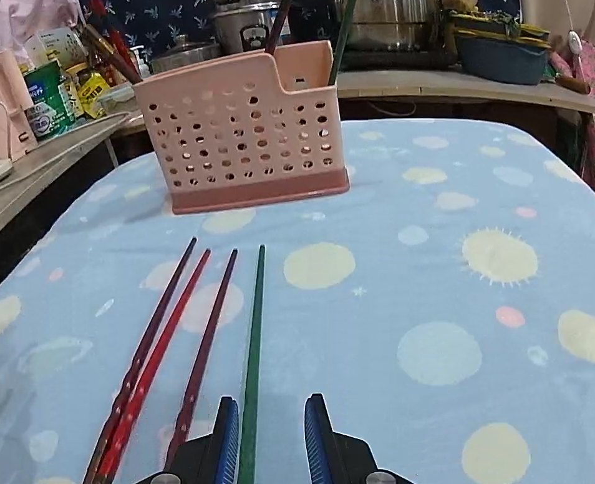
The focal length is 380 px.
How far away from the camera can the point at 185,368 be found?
0.711 feet

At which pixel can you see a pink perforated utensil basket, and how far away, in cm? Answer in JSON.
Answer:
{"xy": [247, 145], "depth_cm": 35.2}

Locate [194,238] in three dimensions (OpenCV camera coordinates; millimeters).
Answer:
(-92, -4, 338)

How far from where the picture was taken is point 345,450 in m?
0.08

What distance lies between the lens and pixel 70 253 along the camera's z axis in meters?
0.37

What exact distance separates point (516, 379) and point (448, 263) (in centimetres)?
10.5

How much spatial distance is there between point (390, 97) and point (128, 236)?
0.55 metres

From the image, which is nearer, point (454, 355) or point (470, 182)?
point (454, 355)

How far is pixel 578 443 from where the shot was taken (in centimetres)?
13.5

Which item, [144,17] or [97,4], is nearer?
[97,4]

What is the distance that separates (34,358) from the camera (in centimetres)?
24.2

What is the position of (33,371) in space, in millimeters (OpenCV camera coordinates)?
(-199, 90, 230)

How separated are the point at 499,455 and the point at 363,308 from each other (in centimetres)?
12.3

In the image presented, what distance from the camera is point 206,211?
1.272ft

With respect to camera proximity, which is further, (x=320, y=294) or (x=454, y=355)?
(x=320, y=294)

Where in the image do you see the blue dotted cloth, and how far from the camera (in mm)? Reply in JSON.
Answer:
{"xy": [456, 301], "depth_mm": 232}

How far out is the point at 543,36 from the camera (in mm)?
639

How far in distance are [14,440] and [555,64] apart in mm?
1373

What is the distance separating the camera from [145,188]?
47.5cm
